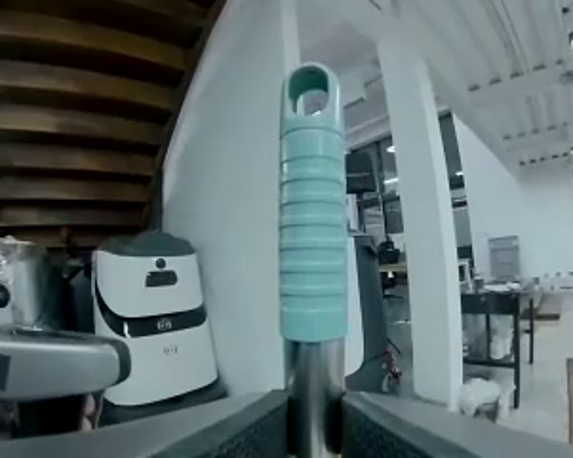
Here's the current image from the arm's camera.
The surface at (452, 382) vs the ribbed teal grip at (313, 234): how much deeper into the scene is the first? I need it in metres. 1.23m
Tell me the distance from the camera to the surface at (381, 42). I need it in metres. 1.72m
Camera distance of the surface at (385, 348)? I need it in metres. 1.61m
Camera distance of the surface at (238, 299)? I need it in metres. 1.40m
Are the camera and the surface at (520, 295) separated by more than 2.6m? no
What's the z-distance of the surface at (570, 375) from the camera? I need it in metres. 0.59m
is the camera less than 3m away from the surface at (509, 208) no
